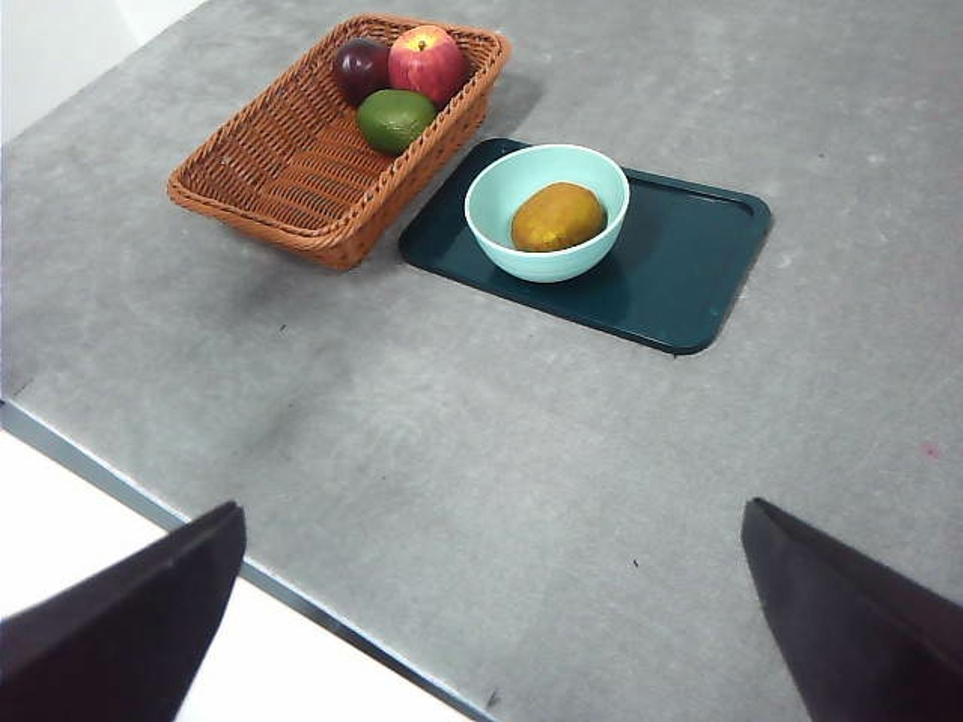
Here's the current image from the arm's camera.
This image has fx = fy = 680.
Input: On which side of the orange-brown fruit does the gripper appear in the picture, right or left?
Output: left
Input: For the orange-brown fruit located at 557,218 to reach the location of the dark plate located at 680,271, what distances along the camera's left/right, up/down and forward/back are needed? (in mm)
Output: right: 93, down: 38, forward: 9
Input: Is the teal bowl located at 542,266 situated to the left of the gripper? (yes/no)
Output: No.
